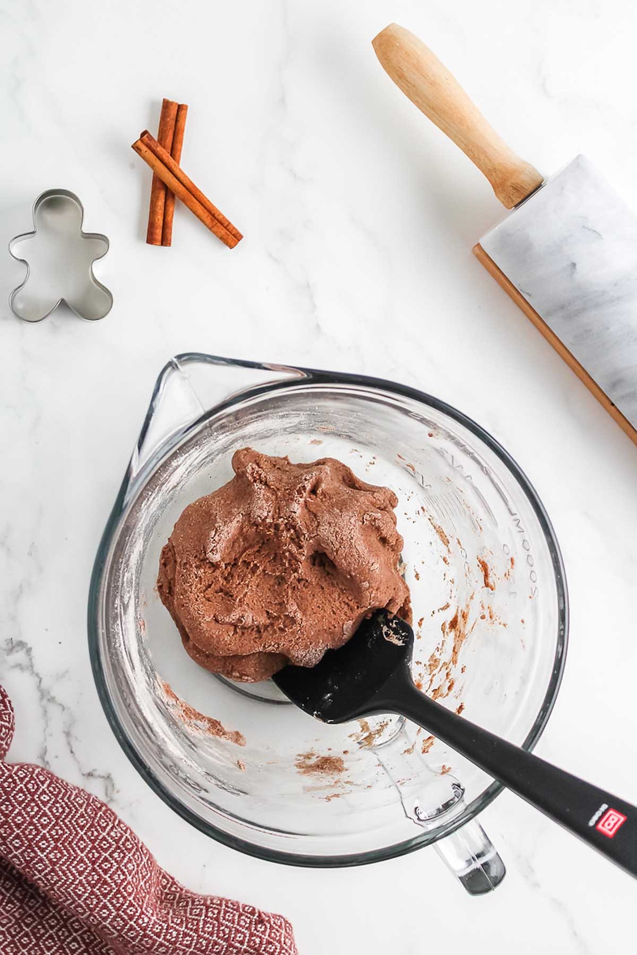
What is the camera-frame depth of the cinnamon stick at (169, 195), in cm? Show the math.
Opposite edges: (182, 103), (164, 246)
Real size across the line of sight ~ 7.1 cm
Apparent size = sqrt((182 - 164)**2 + (246 - 103)**2) = 144 px
Focal length ~ 1450 px
Depth = focal length * real size / apparent size = 1450 * 7.1 / 144 = 71.5 cm
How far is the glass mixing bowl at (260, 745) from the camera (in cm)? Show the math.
Opposite edges: (324, 370), (324, 868)
Real size across the line of sight ~ 23.5 cm
Apparent size = 868 - 370 = 498 px
Depth = focal length * real size / apparent size = 1450 * 23.5 / 498 = 68.4 cm
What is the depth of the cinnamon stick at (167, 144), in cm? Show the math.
Opposite edges: (170, 100), (152, 244)
Real size across the line of sight ~ 7.1 cm
Apparent size = sqrt((170 - 152)**2 + (244 - 100)**2) = 145 px
Depth = focal length * real size / apparent size = 1450 * 7.1 / 145 = 71.0 cm
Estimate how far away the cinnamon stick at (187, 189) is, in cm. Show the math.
Opposite edges: (138, 138), (235, 246)
Real size across the line of sight ~ 7.1 cm
Apparent size = sqrt((235 - 138)**2 + (246 - 138)**2) = 145 px
Depth = focal length * real size / apparent size = 1450 * 7.1 / 145 = 71.0 cm
